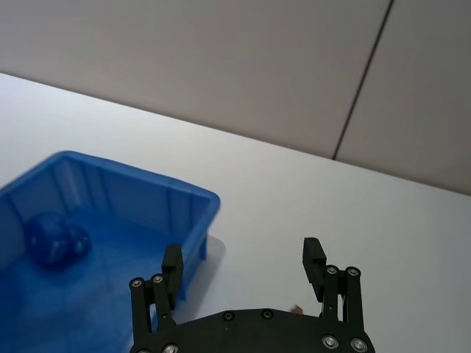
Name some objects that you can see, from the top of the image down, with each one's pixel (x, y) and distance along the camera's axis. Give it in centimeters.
blue plastic bin: [130, 215], 31.4 cm
blue round toy: [49, 242], 25.3 cm

